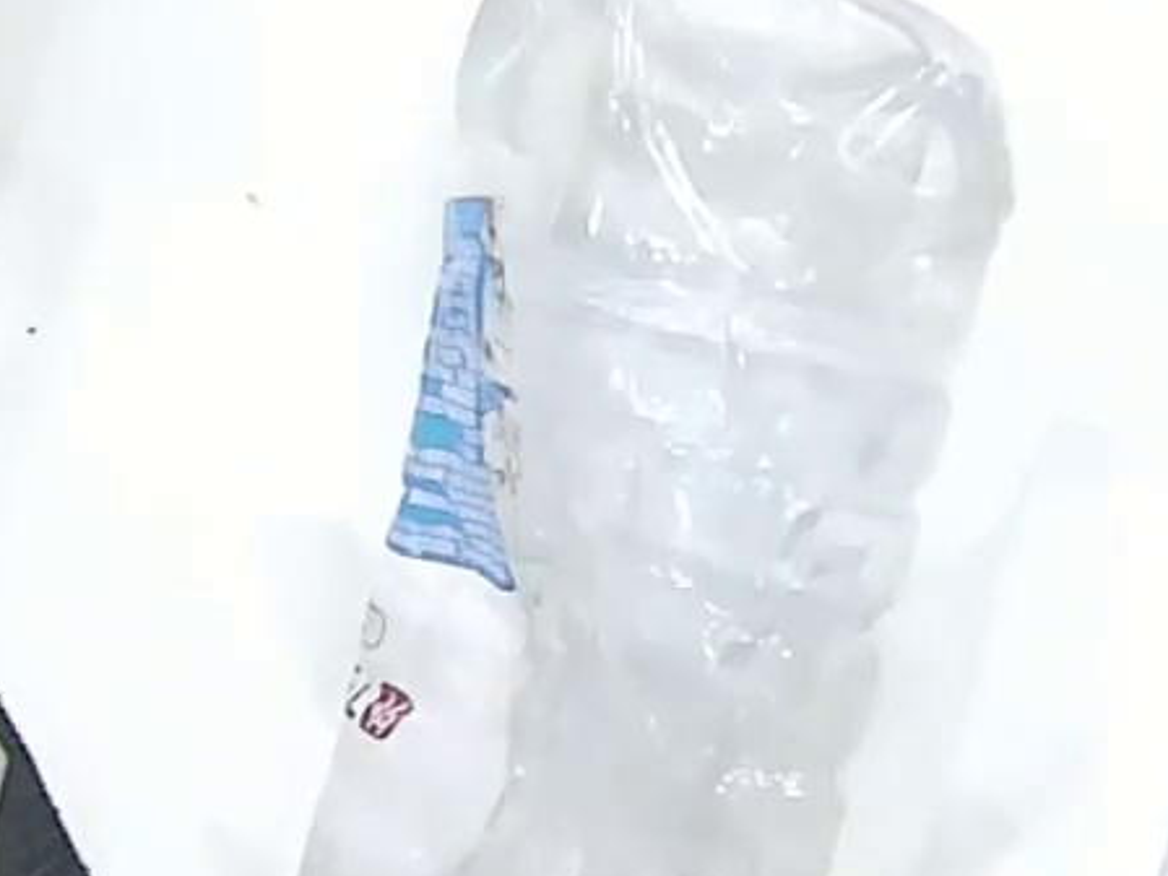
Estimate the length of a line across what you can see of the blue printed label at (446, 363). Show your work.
Actual size ≈ 4.3 cm
Endpoints: (444, 206), (450, 565)
Apparent size = √((450 - 444)² + (565 - 206)²) = 359 px
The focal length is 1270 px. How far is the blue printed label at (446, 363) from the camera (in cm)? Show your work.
Depth = focal length × actual size / apparent size = 1270 × 4.3 / 359 = 15.2 cm
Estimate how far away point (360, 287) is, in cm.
18.1
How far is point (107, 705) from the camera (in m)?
0.190
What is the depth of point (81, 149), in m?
0.179
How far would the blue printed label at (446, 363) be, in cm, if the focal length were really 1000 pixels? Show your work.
Depth = focal length × actual size / apparent size = 1000 × 4.3 / 359 = 12.0 cm
